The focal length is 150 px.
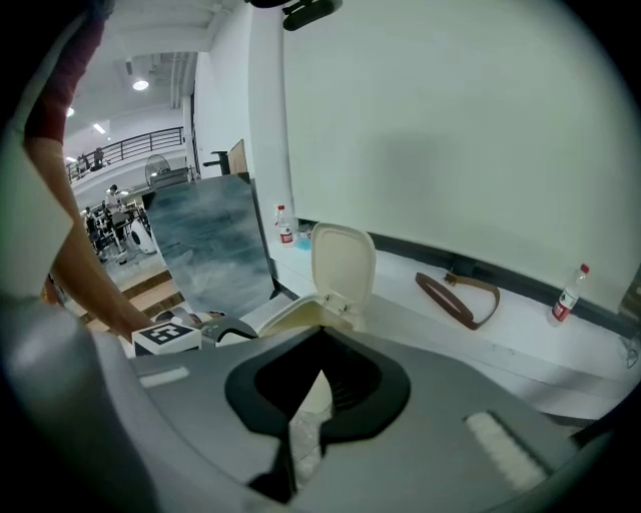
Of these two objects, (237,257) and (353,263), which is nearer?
(353,263)

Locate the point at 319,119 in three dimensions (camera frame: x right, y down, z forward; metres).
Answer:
(-0.019, -0.599, 0.551)

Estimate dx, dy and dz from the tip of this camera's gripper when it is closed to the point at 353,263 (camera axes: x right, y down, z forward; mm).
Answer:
(74, -31, 240)

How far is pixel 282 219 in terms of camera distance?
0.769m

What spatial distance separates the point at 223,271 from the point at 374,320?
0.747 meters

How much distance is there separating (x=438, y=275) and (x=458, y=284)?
8.3 cm

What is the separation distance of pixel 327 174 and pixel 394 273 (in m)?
0.519

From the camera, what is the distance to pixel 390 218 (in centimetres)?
54.3

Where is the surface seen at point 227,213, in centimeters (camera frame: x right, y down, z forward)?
(-46.3, -19.0, 64.8)

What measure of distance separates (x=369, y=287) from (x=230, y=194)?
2.351ft

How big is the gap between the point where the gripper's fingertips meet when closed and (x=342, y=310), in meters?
0.320

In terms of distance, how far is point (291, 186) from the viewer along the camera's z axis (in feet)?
2.769

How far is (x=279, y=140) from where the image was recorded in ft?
2.313

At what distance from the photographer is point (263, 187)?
2.430 feet

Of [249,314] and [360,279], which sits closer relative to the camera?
[360,279]

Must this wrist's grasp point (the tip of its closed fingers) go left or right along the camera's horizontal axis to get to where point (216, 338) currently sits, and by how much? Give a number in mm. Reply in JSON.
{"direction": "left", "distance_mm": 148}

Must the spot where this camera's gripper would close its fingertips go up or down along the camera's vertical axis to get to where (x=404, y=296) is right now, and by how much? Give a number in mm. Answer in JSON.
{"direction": "down", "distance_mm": 82}

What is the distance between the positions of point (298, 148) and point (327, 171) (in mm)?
231

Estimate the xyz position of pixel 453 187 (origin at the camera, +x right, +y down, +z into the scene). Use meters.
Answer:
(0.392, -0.199, 0.358)

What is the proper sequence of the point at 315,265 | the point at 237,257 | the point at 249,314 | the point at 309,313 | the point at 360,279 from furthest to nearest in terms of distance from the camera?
the point at 249,314
the point at 237,257
the point at 309,313
the point at 315,265
the point at 360,279

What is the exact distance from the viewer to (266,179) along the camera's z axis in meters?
0.736

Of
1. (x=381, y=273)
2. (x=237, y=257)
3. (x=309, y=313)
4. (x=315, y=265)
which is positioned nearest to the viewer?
(x=315, y=265)

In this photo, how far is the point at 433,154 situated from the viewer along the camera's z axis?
0.358 metres

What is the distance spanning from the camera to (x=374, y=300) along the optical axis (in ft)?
1.541

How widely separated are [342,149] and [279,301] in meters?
0.945

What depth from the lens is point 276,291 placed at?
3.377ft

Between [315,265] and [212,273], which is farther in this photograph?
[212,273]
